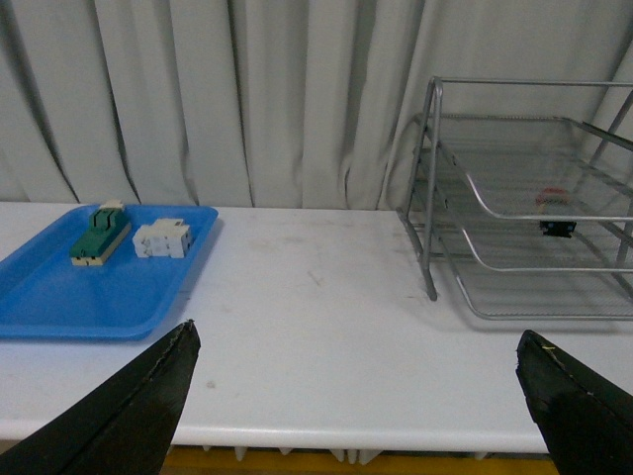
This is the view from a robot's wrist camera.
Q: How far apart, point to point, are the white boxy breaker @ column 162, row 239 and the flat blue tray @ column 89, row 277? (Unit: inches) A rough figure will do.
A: 4 in
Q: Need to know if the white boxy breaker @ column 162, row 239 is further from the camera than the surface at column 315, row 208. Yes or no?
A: no
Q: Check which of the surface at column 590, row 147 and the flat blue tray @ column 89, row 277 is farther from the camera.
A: the surface at column 590, row 147
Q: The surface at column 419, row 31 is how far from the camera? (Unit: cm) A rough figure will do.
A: 58 cm
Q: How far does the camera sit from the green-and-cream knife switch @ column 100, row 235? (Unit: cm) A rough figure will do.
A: 61 cm
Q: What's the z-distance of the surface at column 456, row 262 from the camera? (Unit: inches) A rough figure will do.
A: 24 in
